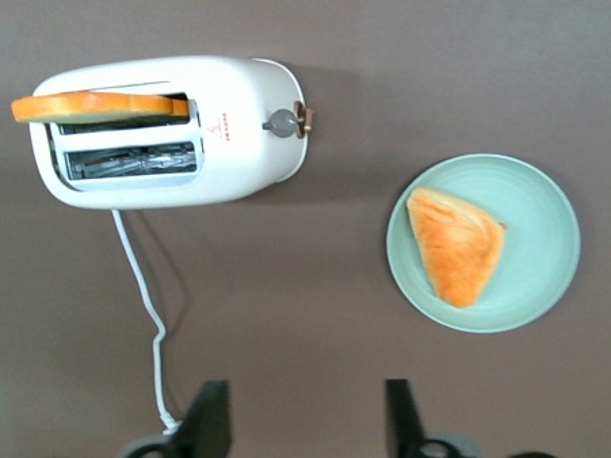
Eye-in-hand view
(1) How wide is the pastry wedge seen at (459,237) where the fingers would close on it?
(A) 22.4cm (B) 14.7cm (C) 9.6cm
Solution: C
(2) Who is nearer to the camera, the pastry wedge seen at (459,237) or the toaster seen at (239,142)?
(A) the pastry wedge (B) the toaster
Solution: B
(3) Find the real distance, not the image one, between the pastry wedge seen at (459,237) and the toaster seen at (239,142).
(A) 24.1cm (B) 43.1cm
Solution: A
